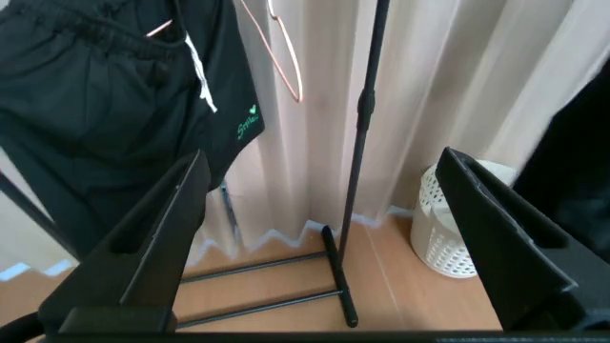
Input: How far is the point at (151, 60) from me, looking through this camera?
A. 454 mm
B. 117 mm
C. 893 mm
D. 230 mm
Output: A. 454 mm
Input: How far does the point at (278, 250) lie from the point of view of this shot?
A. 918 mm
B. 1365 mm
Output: B. 1365 mm
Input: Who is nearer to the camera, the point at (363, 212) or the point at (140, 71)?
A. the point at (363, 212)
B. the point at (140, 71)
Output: B. the point at (140, 71)
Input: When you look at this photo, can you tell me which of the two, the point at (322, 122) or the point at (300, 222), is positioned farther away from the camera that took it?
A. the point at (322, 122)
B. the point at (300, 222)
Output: B. the point at (300, 222)
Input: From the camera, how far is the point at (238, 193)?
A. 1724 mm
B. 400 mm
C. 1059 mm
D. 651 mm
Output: C. 1059 mm
